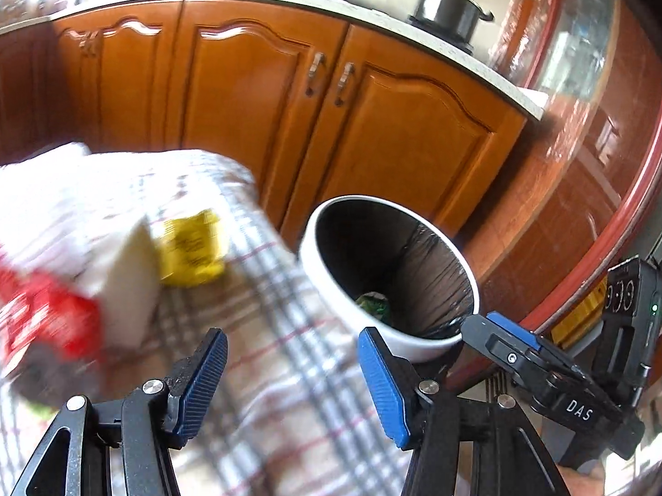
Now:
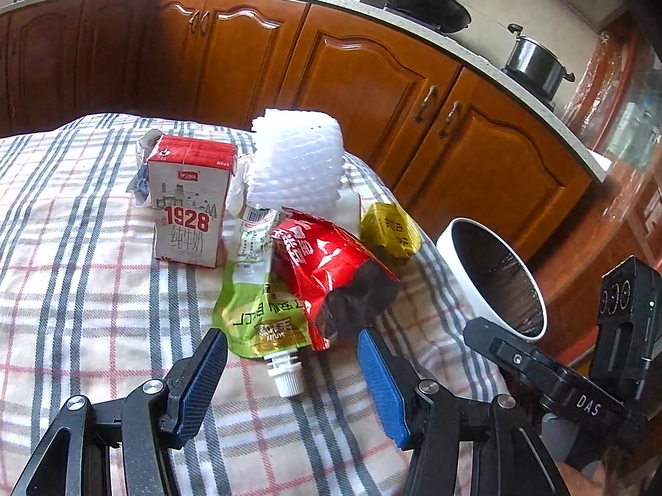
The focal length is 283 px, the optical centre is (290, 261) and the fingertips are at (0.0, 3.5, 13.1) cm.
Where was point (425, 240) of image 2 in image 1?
[265, 244]
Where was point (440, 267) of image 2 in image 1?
[284, 277]
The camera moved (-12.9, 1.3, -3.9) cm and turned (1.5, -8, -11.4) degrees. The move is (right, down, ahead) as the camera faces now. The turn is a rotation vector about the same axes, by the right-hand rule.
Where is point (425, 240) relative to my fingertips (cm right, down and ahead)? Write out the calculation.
Same point in image 1: (265, 244)
Lens distortion: too large to triangulate
Depth ~ 27.4 cm
Right of the camera ~ 14.3 cm
Down from the camera ~ -2.2 cm
From the fingertips = (right, down, depth) - fingertips = (14.3, -2.2, 27.4) - (0.0, 3.5, 13.1) = (14.3, -5.7, 14.3) cm
Between the fingers? no
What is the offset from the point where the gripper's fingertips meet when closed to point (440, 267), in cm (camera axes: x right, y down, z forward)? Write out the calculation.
Same point in image 1: (284, 277)
Lens distortion: too large to triangulate
Depth ~ 25.5 cm
Right of the camera ~ 15.0 cm
Down from the camera ~ 0.7 cm
From the fingertips = (right, down, depth) - fingertips = (15.0, 0.7, 25.5) - (0.0, 3.5, 13.1) = (15.0, -2.8, 12.4) cm
Between the fingers? no
